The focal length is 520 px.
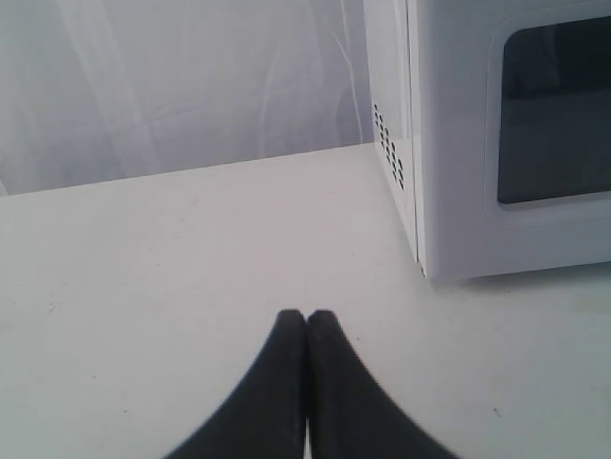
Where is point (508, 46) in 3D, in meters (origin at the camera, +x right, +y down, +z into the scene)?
(0.099, -0.089, 0.254)

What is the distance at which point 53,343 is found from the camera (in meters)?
0.418

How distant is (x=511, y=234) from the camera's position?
1.107 ft

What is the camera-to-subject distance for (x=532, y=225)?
1.092ft

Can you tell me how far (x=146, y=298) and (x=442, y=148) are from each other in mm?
272

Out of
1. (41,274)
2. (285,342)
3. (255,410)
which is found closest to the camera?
(255,410)

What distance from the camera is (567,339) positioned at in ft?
1.118

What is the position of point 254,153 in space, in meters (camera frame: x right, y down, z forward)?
(-0.066, -0.099, 0.668)

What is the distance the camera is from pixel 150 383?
371 mm

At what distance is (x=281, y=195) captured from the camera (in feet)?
1.738

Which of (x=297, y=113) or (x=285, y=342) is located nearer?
(x=285, y=342)

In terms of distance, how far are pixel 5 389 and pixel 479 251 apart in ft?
1.165

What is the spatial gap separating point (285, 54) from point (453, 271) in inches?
13.61

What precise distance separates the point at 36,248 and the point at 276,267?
0.264 metres

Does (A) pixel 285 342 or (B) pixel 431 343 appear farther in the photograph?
(B) pixel 431 343

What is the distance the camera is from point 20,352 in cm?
41.7

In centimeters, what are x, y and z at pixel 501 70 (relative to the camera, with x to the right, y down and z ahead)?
(9.7, -7.9, 25.8)

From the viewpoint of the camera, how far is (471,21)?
0.789 feet

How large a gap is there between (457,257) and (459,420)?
99 millimetres

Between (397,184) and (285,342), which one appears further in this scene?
(397,184)

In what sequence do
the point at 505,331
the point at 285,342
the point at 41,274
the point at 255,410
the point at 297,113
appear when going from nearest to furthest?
the point at 255,410, the point at 285,342, the point at 505,331, the point at 41,274, the point at 297,113

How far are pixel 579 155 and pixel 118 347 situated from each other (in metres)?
0.344

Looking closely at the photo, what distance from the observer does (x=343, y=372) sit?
0.294 feet
